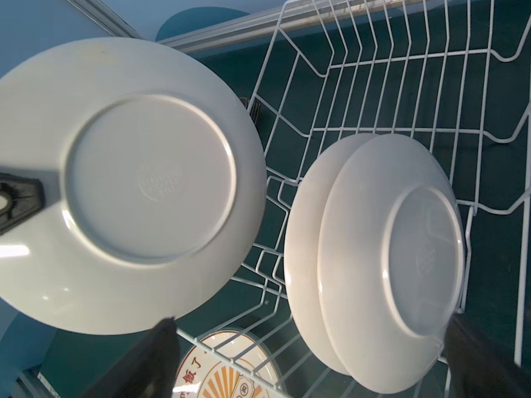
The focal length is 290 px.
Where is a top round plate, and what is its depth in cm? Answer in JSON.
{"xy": [110, 118], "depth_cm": 17.9}
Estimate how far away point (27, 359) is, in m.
0.626
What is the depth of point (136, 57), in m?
0.193
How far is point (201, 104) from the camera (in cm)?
20.4
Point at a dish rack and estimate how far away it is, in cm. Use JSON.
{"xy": [388, 85], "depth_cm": 43.1}
